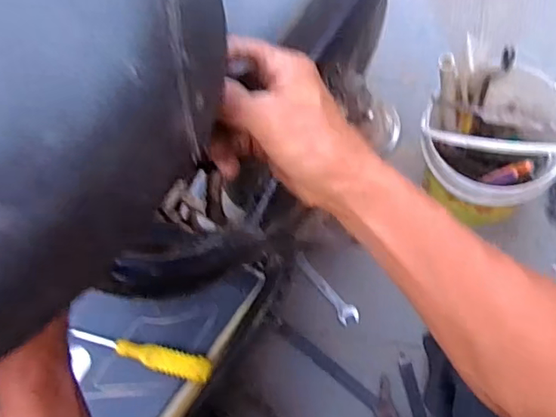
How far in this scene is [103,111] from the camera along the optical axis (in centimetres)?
26.8

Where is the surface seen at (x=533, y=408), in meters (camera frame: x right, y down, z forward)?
(0.165, 0.128, 0.303)

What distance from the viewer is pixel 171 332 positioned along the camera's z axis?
60.7cm

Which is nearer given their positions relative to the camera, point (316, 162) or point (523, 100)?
point (316, 162)

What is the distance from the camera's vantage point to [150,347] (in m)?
0.60

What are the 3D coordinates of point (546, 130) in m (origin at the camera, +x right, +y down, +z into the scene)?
(0.379, -0.107, 0.720)

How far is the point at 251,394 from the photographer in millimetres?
819

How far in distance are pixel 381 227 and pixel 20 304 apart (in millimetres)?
215

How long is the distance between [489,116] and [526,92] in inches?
4.56

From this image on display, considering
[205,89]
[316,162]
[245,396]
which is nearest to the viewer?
[205,89]

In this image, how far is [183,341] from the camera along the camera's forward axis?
601mm

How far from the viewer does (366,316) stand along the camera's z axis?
33.97 inches

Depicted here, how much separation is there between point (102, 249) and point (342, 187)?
0.15 m

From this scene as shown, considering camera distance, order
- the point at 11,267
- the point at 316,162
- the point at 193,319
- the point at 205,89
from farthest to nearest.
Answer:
the point at 193,319 > the point at 316,162 > the point at 205,89 > the point at 11,267

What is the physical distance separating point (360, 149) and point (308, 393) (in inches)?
23.84

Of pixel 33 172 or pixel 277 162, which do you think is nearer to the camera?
pixel 33 172

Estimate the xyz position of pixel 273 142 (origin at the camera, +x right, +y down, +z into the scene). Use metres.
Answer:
(-0.002, -0.040, 0.348)

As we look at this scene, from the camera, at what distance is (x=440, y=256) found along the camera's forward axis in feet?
1.08

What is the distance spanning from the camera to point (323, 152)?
1.122 ft

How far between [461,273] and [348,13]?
0.886ft

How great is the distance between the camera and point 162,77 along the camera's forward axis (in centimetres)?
28.1

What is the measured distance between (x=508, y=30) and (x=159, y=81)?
936mm

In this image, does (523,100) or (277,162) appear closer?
(277,162)
